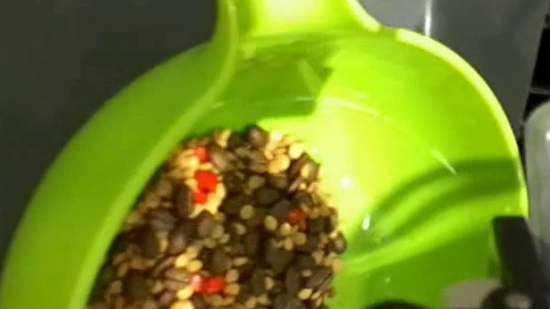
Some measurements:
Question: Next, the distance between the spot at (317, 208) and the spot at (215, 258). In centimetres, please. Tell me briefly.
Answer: The actual distance between the spot at (317, 208) and the spot at (215, 258) is close to 5cm.

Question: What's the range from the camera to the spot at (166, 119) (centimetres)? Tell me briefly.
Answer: Relative to the camera, the spot at (166, 119) sits at a depth of 19cm.

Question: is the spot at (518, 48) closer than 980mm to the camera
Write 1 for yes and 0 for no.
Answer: 1

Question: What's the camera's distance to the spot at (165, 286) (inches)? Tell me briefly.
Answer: Looking through the camera, the spot at (165, 286) is about 11in away.

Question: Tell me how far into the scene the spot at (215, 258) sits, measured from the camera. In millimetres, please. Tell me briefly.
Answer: The spot at (215, 258) appears at a camera distance of 283mm.

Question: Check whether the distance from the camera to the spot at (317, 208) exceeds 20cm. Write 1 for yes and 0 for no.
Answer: 1

